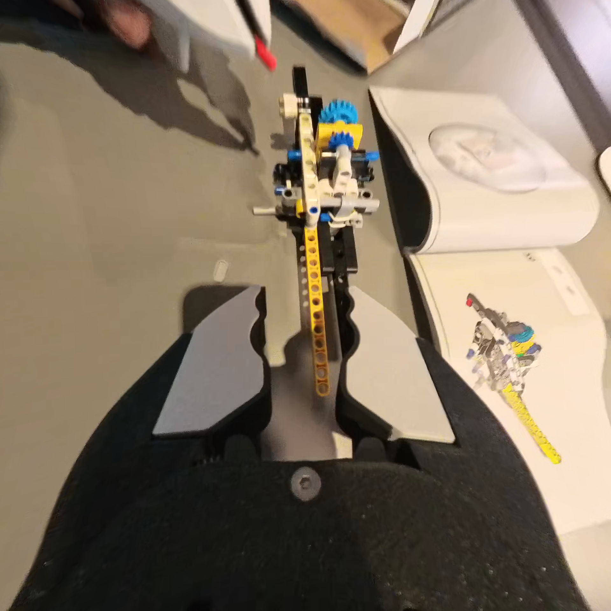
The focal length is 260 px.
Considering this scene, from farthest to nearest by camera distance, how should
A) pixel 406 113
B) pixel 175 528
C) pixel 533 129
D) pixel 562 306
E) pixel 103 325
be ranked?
pixel 533 129
pixel 406 113
pixel 562 306
pixel 103 325
pixel 175 528

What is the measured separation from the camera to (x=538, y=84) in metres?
0.26

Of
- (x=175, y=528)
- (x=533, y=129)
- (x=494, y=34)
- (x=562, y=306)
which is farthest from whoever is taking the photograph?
(x=494, y=34)

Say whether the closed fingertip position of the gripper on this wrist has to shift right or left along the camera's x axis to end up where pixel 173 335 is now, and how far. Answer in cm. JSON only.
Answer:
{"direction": "left", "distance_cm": 7.9}

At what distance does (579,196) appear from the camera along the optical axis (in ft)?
0.57

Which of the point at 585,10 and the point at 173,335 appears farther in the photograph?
the point at 585,10

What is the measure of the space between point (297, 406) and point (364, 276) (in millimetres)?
99

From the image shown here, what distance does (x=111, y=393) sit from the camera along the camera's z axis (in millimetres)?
142

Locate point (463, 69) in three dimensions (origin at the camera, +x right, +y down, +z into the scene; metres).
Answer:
(0.153, -0.228, 0.248)

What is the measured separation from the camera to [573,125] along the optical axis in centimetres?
25.3

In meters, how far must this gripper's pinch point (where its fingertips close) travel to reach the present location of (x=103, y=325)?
0.12

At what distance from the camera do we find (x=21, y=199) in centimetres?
15.9

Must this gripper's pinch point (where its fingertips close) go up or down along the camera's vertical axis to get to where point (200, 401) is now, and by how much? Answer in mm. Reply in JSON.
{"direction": "down", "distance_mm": 35}

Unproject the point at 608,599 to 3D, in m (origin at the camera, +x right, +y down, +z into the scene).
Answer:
(0.184, 0.178, 0.155)

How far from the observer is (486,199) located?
16.3 cm

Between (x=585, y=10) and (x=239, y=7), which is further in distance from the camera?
(x=585, y=10)

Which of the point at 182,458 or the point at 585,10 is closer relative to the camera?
the point at 182,458

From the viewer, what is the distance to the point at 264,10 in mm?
113

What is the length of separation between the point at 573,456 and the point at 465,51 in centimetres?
36.5

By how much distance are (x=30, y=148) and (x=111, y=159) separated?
0.157 feet

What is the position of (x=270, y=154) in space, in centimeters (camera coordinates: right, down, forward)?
(-2.6, -11.4, 19.4)

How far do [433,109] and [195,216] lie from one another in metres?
0.22

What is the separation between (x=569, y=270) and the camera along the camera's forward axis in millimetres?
192

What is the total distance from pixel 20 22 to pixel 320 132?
0.818 ft

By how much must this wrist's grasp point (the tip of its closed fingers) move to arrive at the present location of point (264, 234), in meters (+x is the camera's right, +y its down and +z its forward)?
(-0.028, -0.041, 0.034)

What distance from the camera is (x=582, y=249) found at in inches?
8.54

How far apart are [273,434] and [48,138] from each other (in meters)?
0.24
